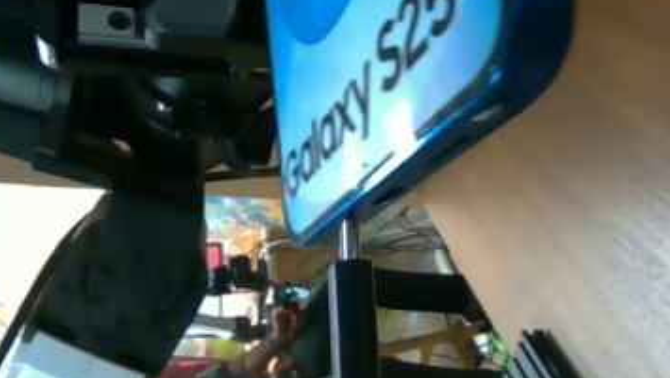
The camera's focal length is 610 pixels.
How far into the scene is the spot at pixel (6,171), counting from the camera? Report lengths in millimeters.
743
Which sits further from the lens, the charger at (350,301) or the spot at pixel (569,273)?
spot at pixel (569,273)
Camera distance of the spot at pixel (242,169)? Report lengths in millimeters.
246
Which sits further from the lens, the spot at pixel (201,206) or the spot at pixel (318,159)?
spot at pixel (201,206)
